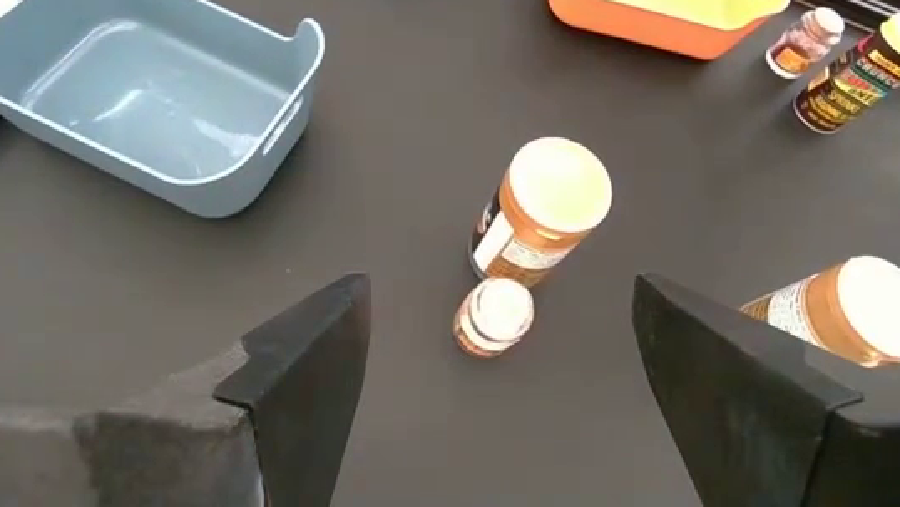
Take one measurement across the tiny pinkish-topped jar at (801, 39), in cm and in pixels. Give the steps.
Physical span ≈ 4.0 cm
Edge pixels: (790, 28), (821, 59)
Span in the image = √((821 - 790)² + (59 - 28)²) = 44 px
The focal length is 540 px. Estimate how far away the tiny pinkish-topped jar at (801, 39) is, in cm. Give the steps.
Distance from the camera = focal length × physical span / span in the image = 540 × 4.0 / 44 = 49.1 cm
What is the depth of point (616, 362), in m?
0.37
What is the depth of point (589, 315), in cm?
38.3
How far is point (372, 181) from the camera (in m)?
0.40
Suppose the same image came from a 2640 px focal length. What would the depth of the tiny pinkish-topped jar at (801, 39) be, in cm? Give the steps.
Distance from the camera = focal length × physical span / span in the image = 2640 × 4.0 / 44 = 240.0 cm
